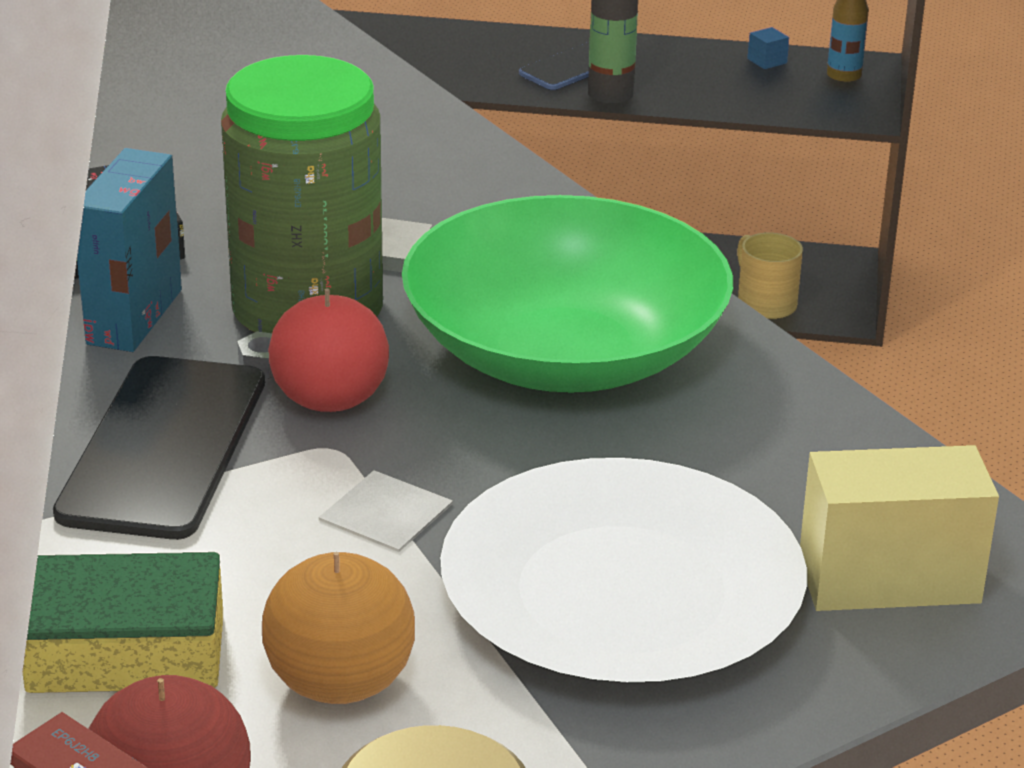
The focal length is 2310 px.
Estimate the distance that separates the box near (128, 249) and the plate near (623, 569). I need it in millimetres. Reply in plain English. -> approx 345 millimetres
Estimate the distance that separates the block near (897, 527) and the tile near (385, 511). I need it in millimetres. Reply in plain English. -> approx 263 millimetres
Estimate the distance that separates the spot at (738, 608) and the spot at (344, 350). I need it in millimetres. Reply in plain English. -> approx 263 millimetres
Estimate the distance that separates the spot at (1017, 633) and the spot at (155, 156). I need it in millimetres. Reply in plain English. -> approx 554 millimetres
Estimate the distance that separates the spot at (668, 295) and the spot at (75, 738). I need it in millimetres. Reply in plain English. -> approx 538 millimetres
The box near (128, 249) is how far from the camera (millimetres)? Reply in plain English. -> Looks like 1283 millimetres.
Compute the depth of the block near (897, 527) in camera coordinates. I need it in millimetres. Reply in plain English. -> Around 1106 millimetres.
